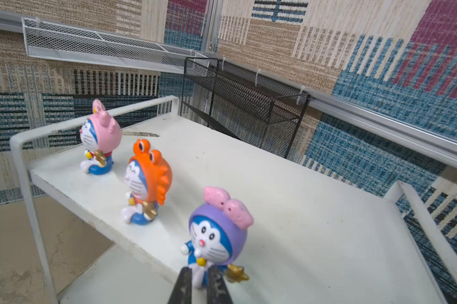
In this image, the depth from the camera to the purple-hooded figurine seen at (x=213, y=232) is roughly 9.4 centimetres.
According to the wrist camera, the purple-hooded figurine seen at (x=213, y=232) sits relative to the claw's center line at 1.8 centimetres up.
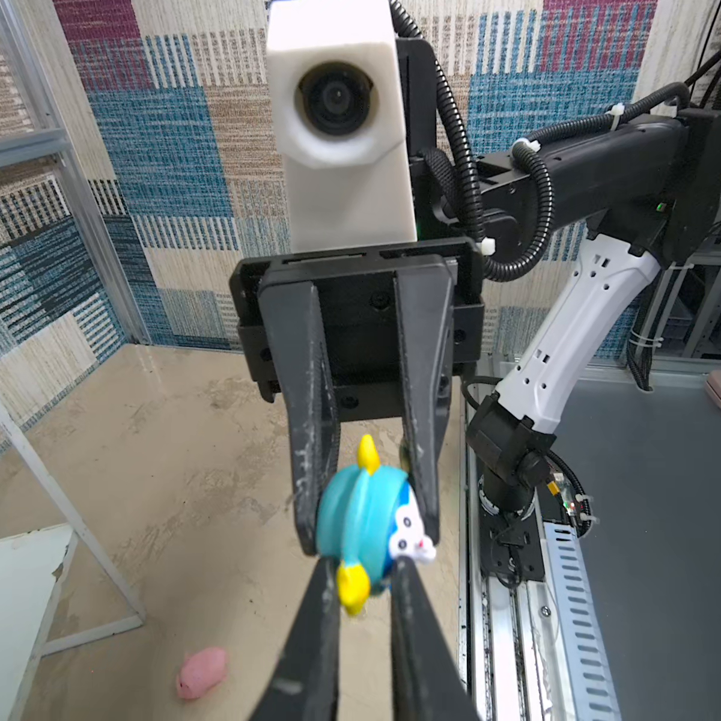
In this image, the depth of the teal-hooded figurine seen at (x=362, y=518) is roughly 9.0 centimetres.
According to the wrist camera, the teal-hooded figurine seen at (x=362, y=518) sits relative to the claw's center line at 1.5 centimetres up.
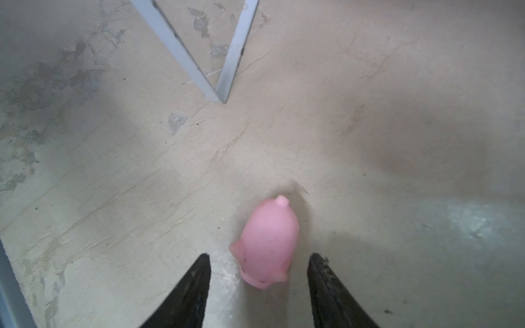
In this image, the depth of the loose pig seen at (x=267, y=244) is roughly 9.8 centimetres.
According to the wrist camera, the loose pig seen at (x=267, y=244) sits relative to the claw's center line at 0.7 centimetres up.
